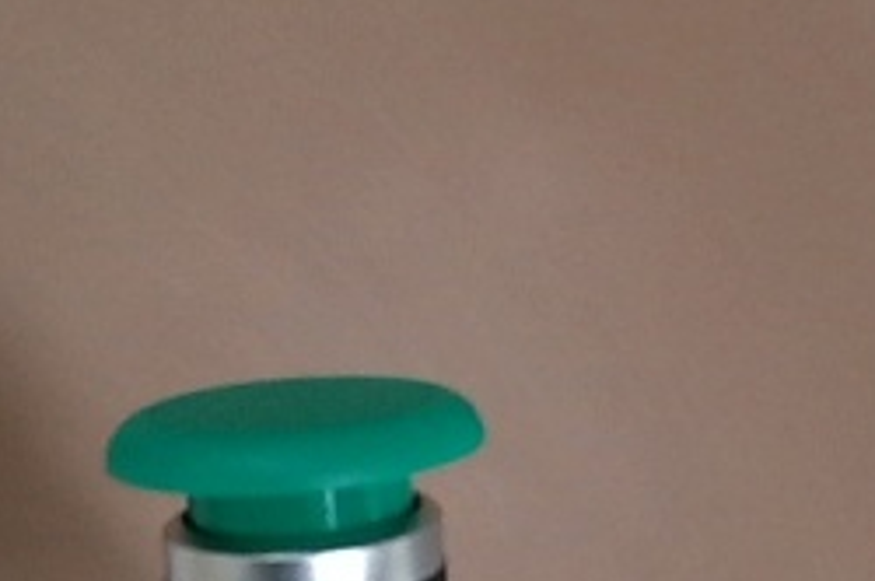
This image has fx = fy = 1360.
Q1. Along the viewing direction, how far away is the green-capped button near (285,463) in mm? Tell me briefly.
A1. Measured from the camera, the green-capped button near (285,463) is 132 mm away.

Q2. Figure out the length of the green-capped button near (285,463). (Unit: mm) Tell me briefly.
A2. Tip to tip, the green-capped button near (285,463) measures about 36 mm.

